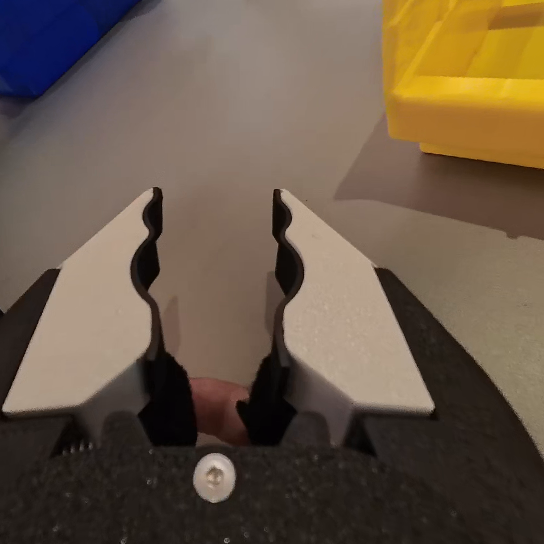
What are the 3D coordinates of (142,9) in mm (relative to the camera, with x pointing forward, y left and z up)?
(445, 183, 370)

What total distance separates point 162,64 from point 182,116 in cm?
11.1

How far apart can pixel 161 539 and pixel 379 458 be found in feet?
0.110

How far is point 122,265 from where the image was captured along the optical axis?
89 millimetres

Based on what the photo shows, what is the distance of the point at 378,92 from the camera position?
0.231 metres

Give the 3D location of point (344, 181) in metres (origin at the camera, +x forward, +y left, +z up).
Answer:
(0.204, -0.038, 0.052)

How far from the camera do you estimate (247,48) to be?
30.8 cm

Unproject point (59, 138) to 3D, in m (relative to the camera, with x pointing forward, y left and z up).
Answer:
(0.330, 0.221, 0.138)

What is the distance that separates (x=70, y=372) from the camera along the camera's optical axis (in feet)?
0.216

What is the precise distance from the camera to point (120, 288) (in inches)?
3.26

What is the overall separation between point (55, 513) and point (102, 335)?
32mm

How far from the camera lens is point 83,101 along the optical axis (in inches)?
14.00

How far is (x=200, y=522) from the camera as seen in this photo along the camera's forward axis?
0.049 m

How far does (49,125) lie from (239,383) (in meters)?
0.366

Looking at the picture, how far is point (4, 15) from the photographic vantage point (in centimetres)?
32.4

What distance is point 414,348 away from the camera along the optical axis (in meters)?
0.079
